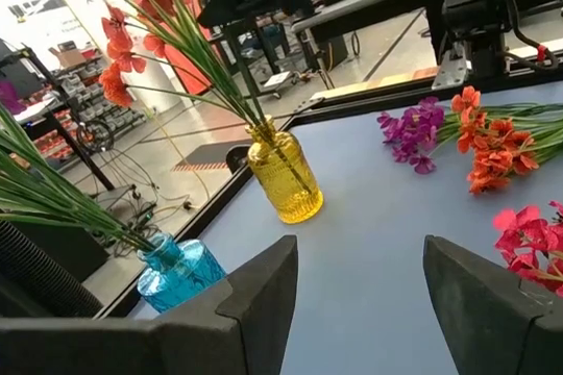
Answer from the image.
Reading the camera's view from left to right, is the gripper reached before the yellow vase?
=> No.
A crop window is centered on the yellow vase. To re-center it on the purple sprig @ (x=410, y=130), which way should it slide, left or right?
=> Right.
